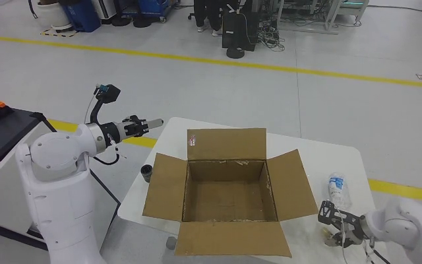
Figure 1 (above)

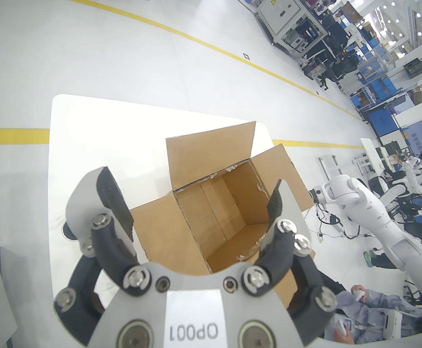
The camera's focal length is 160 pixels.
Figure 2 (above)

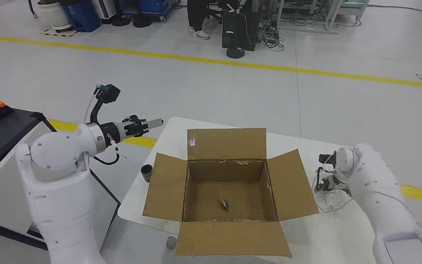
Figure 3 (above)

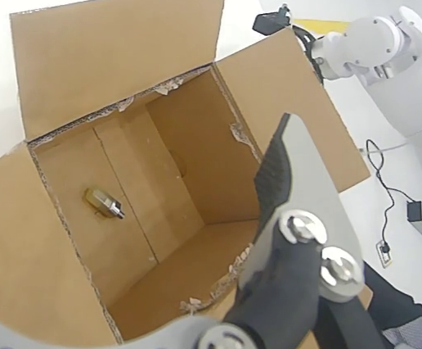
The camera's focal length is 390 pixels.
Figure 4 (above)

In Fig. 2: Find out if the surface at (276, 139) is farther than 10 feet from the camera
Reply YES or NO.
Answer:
NO
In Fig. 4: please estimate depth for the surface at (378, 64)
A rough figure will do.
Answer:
2 feet
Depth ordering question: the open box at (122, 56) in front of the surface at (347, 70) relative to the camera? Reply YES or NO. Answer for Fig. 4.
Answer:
YES
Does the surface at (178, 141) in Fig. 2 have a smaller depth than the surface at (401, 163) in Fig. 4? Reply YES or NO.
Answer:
YES
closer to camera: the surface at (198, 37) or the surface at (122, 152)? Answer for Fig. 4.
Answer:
the surface at (198, 37)
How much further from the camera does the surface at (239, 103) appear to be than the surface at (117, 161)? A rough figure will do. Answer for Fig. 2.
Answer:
6 feet
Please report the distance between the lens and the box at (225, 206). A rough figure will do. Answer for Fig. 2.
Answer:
2 feet
